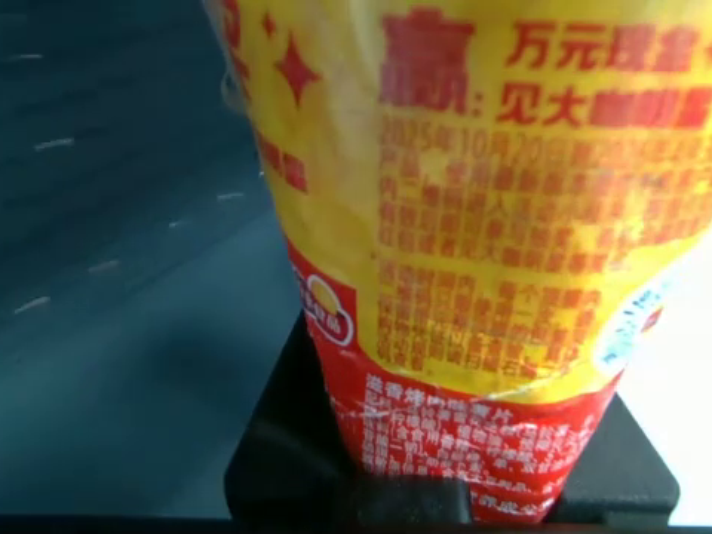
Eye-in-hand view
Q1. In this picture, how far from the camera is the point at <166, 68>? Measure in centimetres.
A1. 31.4

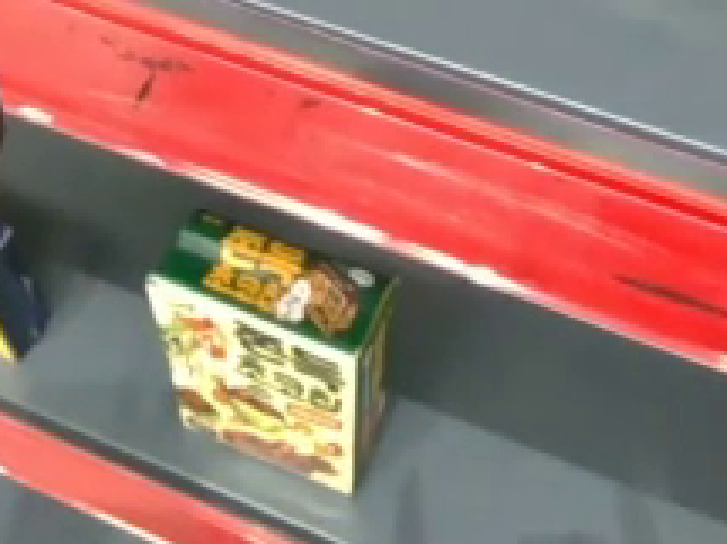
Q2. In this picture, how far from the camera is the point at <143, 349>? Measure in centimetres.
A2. 68.9

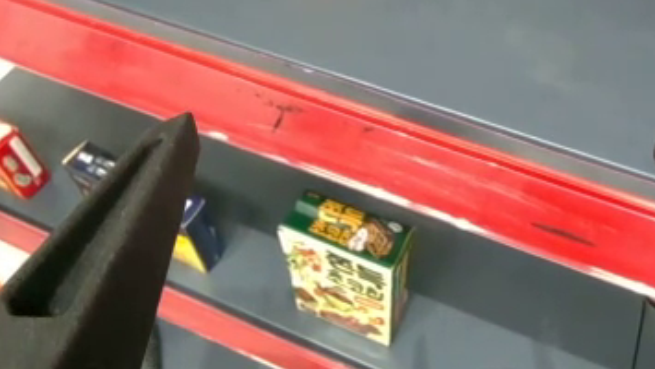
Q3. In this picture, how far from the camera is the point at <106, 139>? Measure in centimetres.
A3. 78.6

